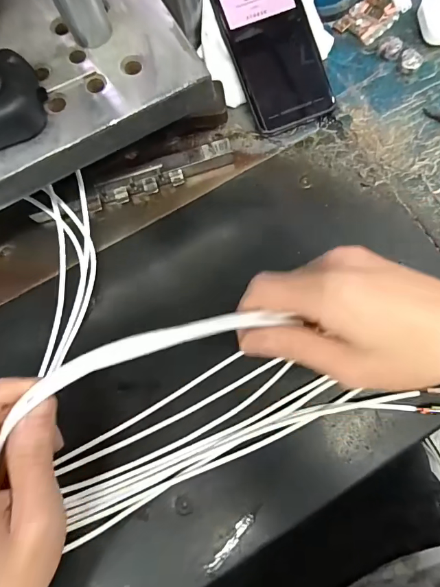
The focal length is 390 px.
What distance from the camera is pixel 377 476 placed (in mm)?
464

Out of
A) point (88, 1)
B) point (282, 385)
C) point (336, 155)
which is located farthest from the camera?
point (336, 155)

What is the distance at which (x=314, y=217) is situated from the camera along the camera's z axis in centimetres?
32.4

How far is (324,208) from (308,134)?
0.240 ft

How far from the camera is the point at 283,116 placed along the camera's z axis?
33.2 cm

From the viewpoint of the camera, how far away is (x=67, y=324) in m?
0.320

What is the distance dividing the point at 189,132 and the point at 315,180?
0.400 feet

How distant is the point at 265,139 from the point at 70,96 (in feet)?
0.562

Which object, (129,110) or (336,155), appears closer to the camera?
(129,110)

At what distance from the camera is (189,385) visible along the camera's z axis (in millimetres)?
306

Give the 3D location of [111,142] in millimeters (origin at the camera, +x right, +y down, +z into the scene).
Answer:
(-65, -92, 235)

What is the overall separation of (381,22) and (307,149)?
14.9 cm

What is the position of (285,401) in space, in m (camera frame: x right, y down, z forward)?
(0.050, 0.080, 0.295)

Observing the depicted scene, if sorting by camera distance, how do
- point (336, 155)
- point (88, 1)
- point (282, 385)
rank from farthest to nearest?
point (336, 155)
point (282, 385)
point (88, 1)

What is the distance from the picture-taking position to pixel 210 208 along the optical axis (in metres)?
0.344

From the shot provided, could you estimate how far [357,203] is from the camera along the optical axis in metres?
0.320

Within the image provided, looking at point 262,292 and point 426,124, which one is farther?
point 426,124

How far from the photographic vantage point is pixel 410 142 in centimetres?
32.4

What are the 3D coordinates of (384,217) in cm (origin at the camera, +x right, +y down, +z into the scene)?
(13.9, -6.5, 31.6)

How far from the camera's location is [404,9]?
13.65 inches

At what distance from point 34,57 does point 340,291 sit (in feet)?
0.733

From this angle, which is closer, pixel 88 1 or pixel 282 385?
pixel 88 1

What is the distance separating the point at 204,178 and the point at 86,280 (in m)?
0.132
